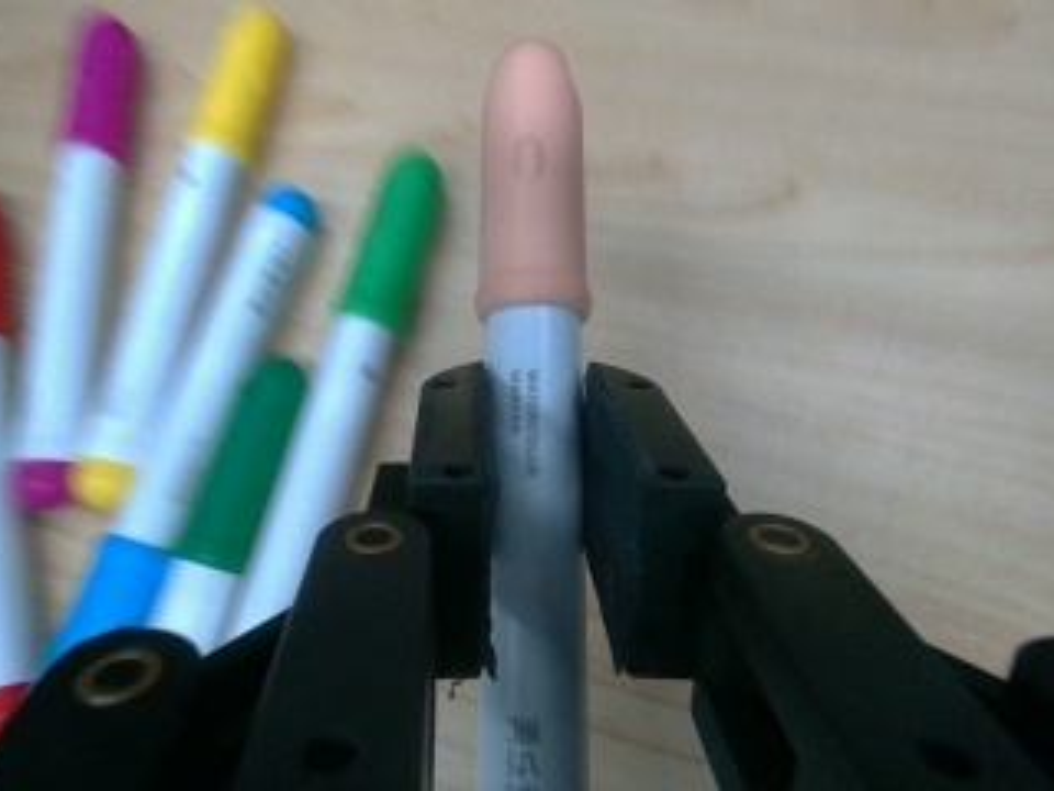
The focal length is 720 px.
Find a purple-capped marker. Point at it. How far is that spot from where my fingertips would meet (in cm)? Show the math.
Where the fingertips would meet: at (520, 436), depth ≈ 11.2 cm
Purple-capped marker: at (93, 146), depth ≈ 18.1 cm
Forward = object depth - fingertip depth = 18.1 - 11.2 = 6.9 cm
Right of the fingertips ≈ -10.3 cm
Down from the fingertips ≈ -7.0 cm
Straight-line distance = √(forward² + right² + down²) = √(6.9² + (-10.3)² + (-7.0)²) = 14.2 cm
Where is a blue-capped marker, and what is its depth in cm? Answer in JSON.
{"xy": [248, 304], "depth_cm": 16.5}
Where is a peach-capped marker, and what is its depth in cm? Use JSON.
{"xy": [535, 294], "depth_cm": 10.5}
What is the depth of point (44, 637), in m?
0.155
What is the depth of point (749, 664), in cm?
6.6
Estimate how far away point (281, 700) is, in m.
0.052
